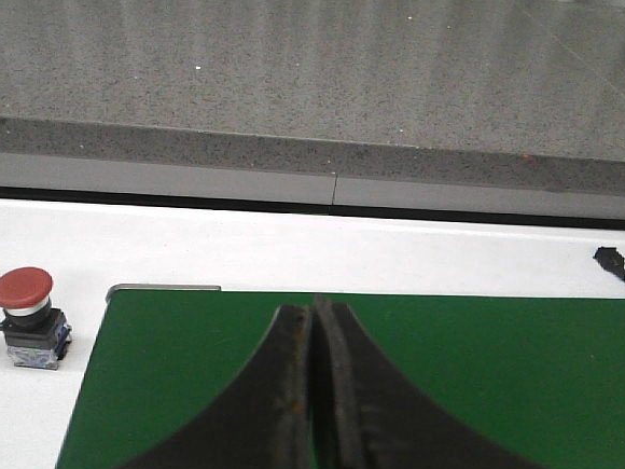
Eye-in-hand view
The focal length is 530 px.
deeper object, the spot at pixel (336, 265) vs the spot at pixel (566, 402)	spot at pixel (336, 265)
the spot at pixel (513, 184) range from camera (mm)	565
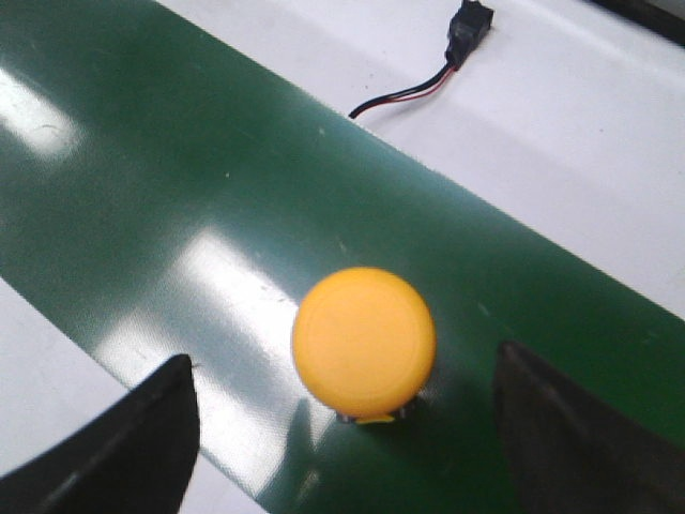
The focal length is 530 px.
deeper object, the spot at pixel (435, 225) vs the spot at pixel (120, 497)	spot at pixel (435, 225)
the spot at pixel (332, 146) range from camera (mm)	233
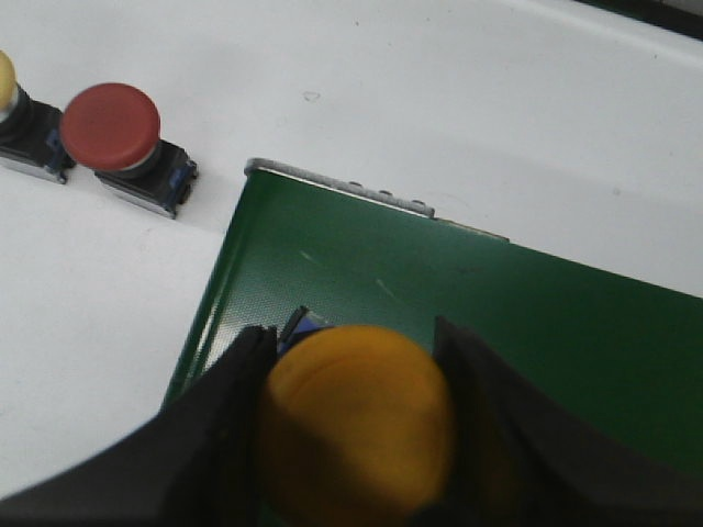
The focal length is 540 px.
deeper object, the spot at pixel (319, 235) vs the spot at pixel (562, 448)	spot at pixel (319, 235)
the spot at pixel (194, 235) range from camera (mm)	282
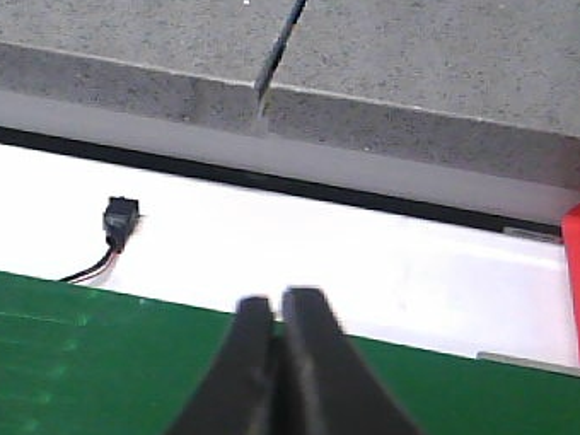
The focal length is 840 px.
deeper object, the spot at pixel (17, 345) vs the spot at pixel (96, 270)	spot at pixel (96, 270)
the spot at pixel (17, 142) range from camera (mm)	628
